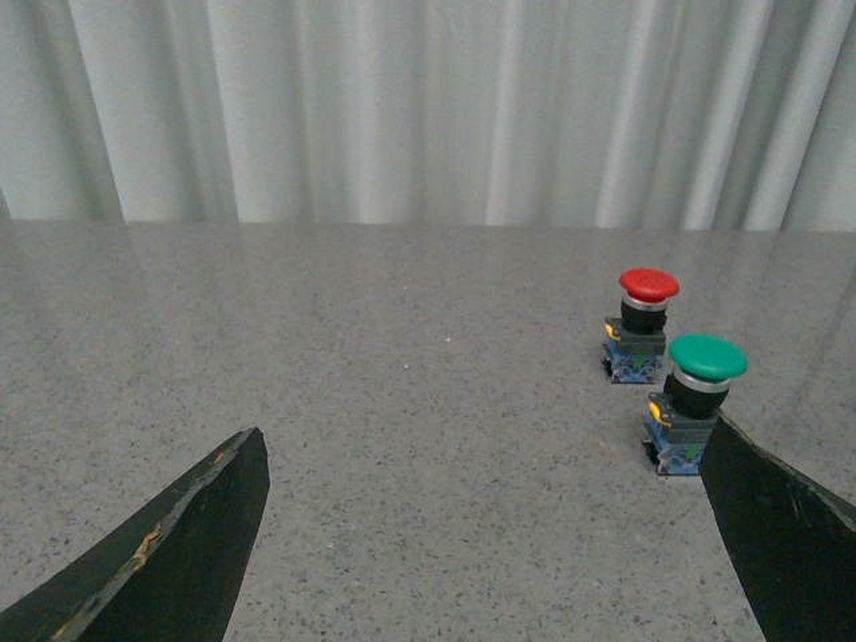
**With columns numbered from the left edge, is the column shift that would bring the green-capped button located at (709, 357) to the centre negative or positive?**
negative

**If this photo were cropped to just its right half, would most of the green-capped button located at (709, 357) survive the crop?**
yes

